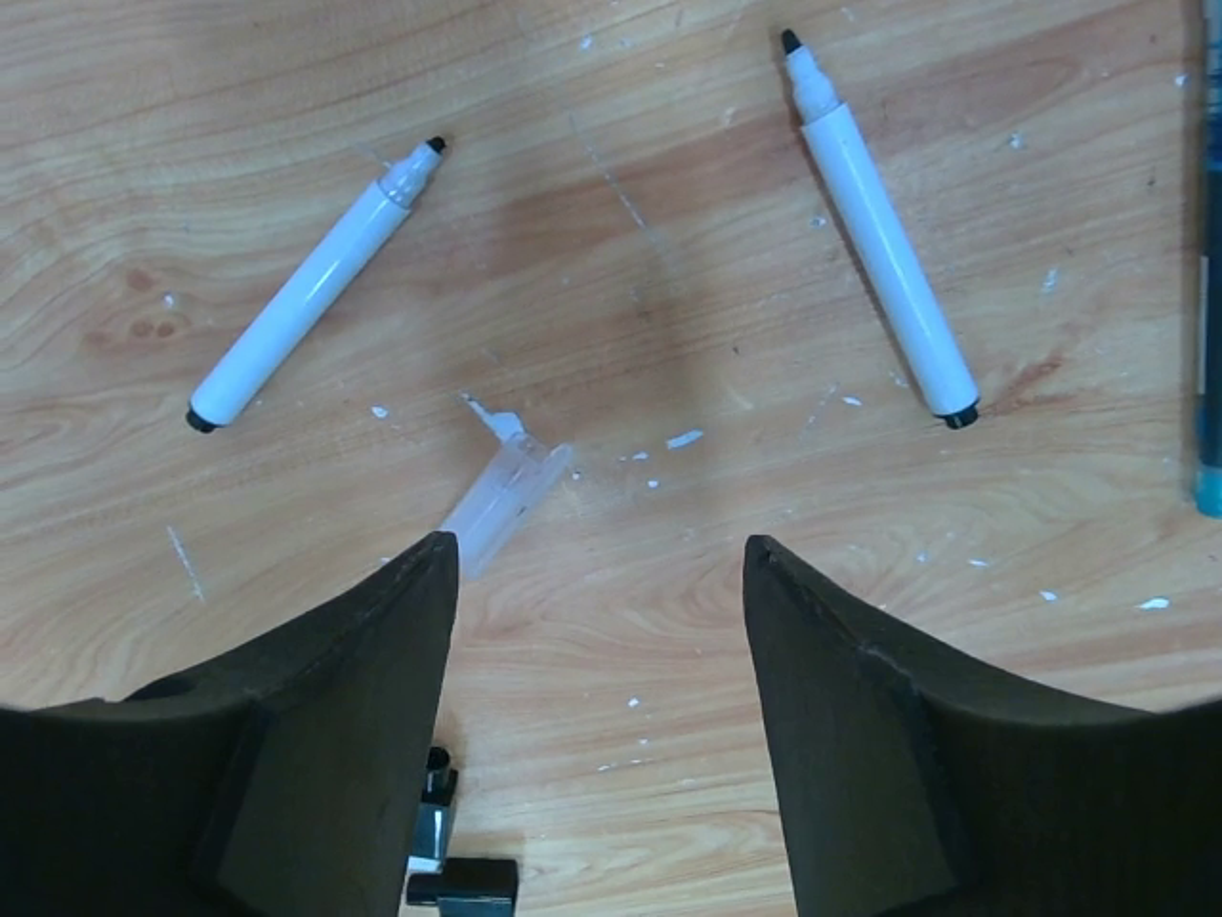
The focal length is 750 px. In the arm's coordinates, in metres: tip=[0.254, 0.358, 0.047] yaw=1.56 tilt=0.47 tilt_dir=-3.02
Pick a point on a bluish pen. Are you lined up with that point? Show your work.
Bluish pen: at (1209, 287)
Spot straight below the gripper: (586, 487)
Error right in the picture ≈ 0.125 m
Error up in the picture ≈ 0.050 m
Picture right, in the arm's axes = (cos(yaw), sin(yaw)) = (cos(1.56), sin(1.56)) = (0.011, 1.000)
Picture up, in the arm's axes = (-sin(yaw), cos(yaw)) = (-1.000, 0.011)
Move = error right · picture right + error up · picture up = 0.125 · (0.011, 1.000) + 0.050 · (-1.000, 0.011) = (-0.049, 0.126) m
New position = tip + move = (0.254, 0.358) + (-0.049, 0.126) = (0.205, 0.484) m
Length of the move = √((-0.049)² + 0.126²) = 0.135 m
Lined up (within 0.02 m)? 0.135 ≥ 0.02, so no
